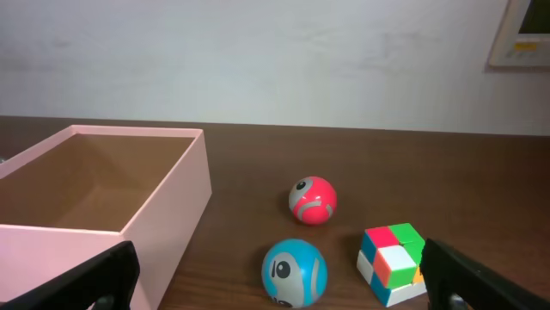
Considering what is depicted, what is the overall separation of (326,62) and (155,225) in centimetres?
46.0

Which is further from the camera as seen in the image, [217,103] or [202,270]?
[217,103]

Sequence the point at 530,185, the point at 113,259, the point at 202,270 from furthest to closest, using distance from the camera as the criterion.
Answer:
the point at 530,185 → the point at 202,270 → the point at 113,259

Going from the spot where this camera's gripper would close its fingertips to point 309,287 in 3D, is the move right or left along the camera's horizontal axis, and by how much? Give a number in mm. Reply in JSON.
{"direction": "right", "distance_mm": 31}

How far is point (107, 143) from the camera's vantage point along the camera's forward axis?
38.4 cm

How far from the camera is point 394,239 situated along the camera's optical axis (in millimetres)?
266

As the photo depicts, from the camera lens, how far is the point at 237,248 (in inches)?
12.69

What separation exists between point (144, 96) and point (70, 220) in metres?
0.361

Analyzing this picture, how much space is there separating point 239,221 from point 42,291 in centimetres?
30.2

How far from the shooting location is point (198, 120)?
662mm

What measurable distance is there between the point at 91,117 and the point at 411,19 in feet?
2.444

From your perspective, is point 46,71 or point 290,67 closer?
point 290,67

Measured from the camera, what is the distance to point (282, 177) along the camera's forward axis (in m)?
0.451

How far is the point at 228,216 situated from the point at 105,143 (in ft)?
0.653

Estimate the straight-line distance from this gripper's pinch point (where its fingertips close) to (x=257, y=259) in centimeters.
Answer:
23.0

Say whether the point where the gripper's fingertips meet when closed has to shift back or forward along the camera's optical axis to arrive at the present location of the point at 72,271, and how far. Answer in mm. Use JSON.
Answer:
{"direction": "back", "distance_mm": 22}

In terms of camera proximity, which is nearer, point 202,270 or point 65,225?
point 202,270

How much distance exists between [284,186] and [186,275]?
19.3 centimetres

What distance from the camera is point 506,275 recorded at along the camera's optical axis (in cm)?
28.8

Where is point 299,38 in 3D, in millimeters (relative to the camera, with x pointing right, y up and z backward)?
(53, 229, -551)

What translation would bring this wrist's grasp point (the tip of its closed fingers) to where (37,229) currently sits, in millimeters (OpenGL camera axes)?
(-174, -21, -110)

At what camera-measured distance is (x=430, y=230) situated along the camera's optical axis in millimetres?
344

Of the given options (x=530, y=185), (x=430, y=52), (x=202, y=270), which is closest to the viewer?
(x=202, y=270)

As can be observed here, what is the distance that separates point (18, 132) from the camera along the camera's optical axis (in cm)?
60.8

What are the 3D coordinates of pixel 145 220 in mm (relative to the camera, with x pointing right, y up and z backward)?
(-105, -55, -229)

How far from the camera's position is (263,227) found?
0.352 meters

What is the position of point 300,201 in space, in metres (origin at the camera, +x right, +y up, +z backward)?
(0.033, -0.057, -0.330)
